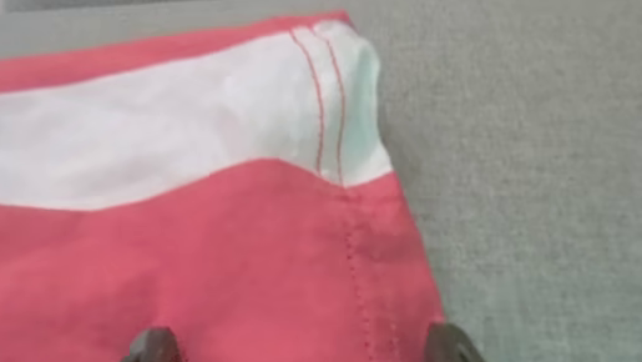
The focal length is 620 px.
> How far does the camera sit from the spot at pixel (429, 272)? Answer in cm. Roughly is fine.
11 cm
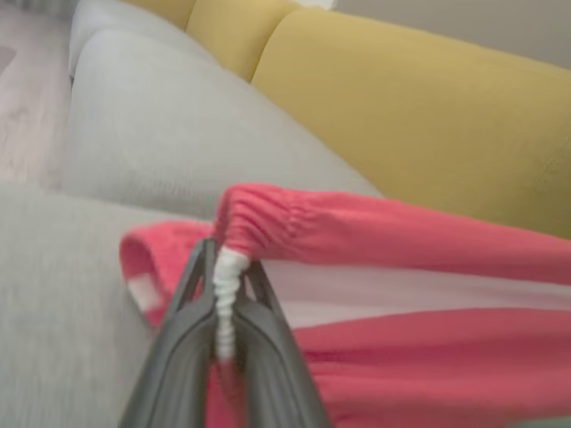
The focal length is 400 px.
> How far does the camera sit from the spot at pixel (412, 108)? Answer in cm. Roughly is fine.
87 cm
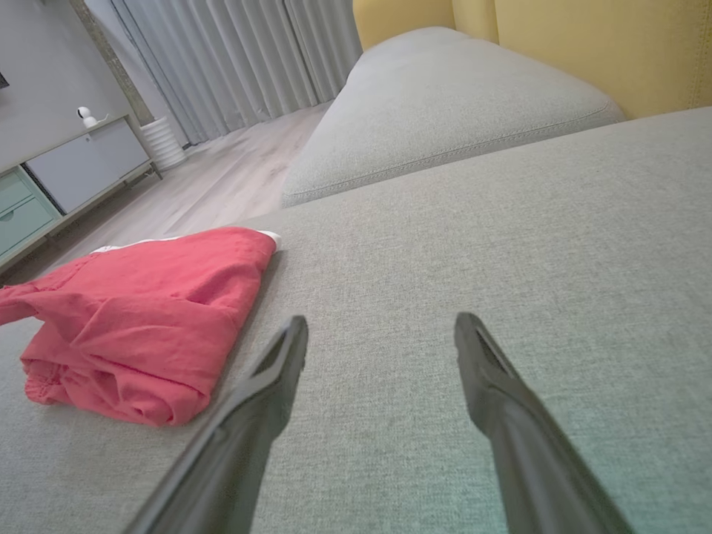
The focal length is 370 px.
> How far does the camera sit from the spot at pixel (474, 176)? Answer in cm. Roughly is fine.
33 cm
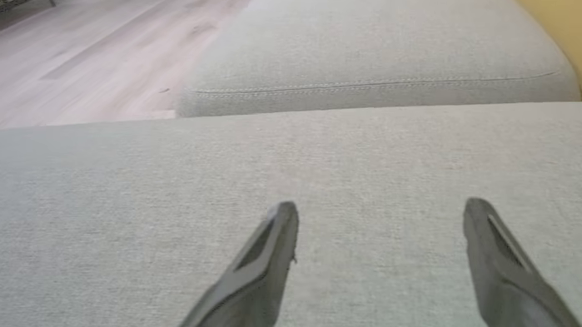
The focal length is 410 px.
> How far does the camera sit from the spot at pixel (380, 146)? Answer in cm. Roughly is fine.
30 cm
